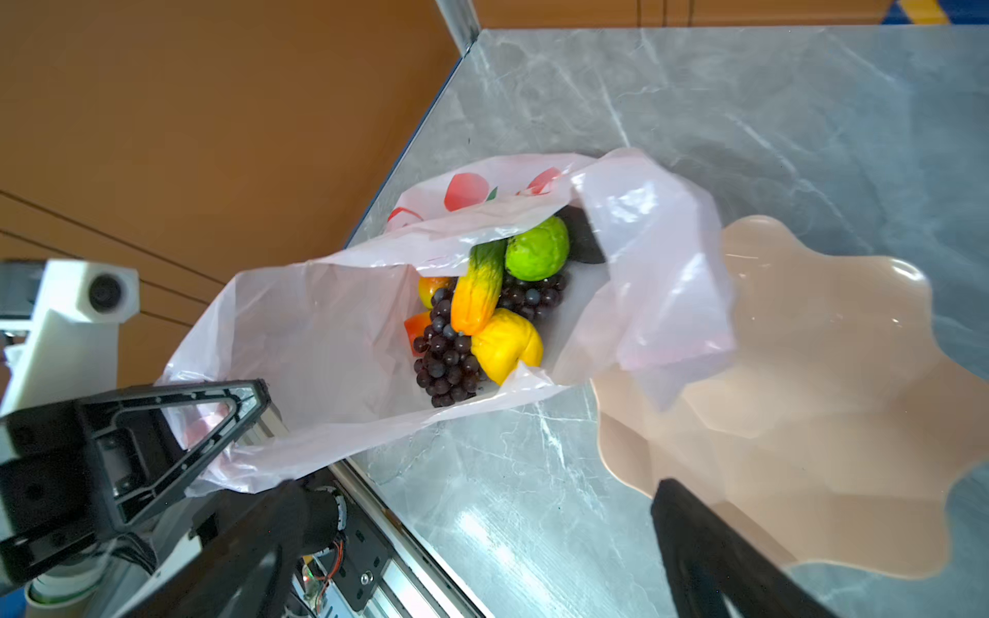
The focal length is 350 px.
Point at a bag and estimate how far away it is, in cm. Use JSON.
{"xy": [304, 327], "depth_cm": 28.6}
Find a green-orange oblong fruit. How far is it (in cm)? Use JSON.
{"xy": [479, 286], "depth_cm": 35.1}
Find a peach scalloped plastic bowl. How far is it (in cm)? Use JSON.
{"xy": [822, 443], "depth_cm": 26.9}
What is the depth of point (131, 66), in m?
0.391
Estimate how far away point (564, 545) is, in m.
0.330
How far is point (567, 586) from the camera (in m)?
0.318
